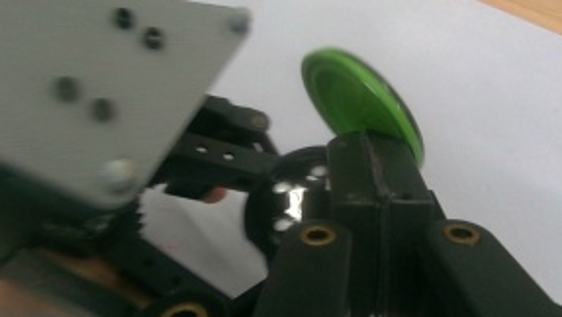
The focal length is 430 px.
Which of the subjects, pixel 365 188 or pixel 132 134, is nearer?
pixel 132 134

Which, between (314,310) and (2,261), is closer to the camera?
(314,310)

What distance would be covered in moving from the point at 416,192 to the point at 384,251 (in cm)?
1.4

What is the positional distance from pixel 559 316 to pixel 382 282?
37mm

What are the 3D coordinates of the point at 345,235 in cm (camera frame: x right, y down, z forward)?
(1.3, 1.5, 8.2)

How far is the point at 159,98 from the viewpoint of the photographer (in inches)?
2.96

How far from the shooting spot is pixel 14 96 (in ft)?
0.215

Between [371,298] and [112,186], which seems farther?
[371,298]

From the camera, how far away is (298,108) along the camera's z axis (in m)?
0.281

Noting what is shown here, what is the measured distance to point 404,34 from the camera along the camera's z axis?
30.0 centimetres

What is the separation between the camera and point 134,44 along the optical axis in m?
0.076

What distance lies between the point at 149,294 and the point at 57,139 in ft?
0.194

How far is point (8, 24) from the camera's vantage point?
0.068 meters

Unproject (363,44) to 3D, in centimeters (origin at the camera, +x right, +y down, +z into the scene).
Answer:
(6.0, -8.3, 30.3)

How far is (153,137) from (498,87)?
0.244m

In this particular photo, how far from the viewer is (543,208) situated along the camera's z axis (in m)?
0.204

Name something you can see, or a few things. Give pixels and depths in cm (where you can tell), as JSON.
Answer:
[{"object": "round green cap", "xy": [361, 100]}, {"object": "bottle", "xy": [288, 202], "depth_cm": 11.9}]

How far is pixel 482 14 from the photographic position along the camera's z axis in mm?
293
